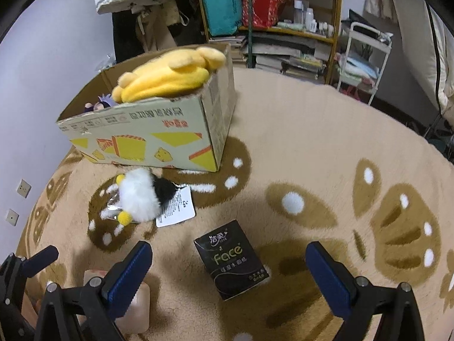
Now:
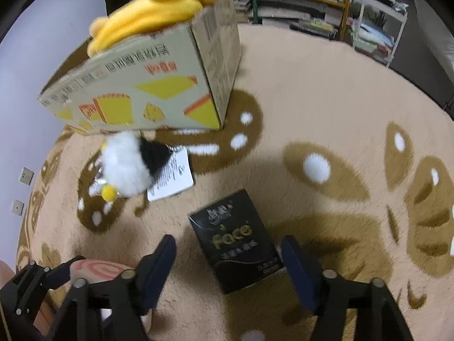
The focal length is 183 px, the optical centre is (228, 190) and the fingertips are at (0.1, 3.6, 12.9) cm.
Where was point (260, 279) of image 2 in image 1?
[249, 287]
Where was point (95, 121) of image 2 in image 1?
[109, 153]
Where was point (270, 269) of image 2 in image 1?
[258, 278]
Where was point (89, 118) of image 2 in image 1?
[104, 150]
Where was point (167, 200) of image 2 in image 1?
[173, 227]
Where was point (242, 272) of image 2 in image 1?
[235, 281]
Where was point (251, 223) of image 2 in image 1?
[242, 245]
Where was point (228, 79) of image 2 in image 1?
[224, 129]
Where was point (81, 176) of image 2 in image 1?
[92, 200]
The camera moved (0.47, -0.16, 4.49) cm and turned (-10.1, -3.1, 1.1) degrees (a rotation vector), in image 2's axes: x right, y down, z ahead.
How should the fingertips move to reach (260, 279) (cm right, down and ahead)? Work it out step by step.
Same point in image 1: (249, 287)
Lens distortion: too large to triangulate
Depth by eye ≈ 11.0 cm
Right of the camera ≈ 2.1 cm
Down from the camera ≈ 5.9 cm
From the fingertips = (right, down, depth) − fingertips = (2.1, 5.9, 11.0) − (0.1, 3.6, 12.9) = (2.0, 2.3, -1.9) cm
Is that point where the fingertips would close? maybe
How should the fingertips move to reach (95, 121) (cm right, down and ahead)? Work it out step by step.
Same point in image 1: (109, 153)
Lens distortion: too large to triangulate
Depth by eye ≈ 17.1 cm
Right of the camera ≈ -16.6 cm
Down from the camera ≈ -8.6 cm
From the fingertips = (right, down, depth) − fingertips = (-16.6, -8.6, 17.1) − (0.1, 3.6, 12.9) = (-16.7, -12.2, 4.2) cm
Is that point where the fingertips would close? no
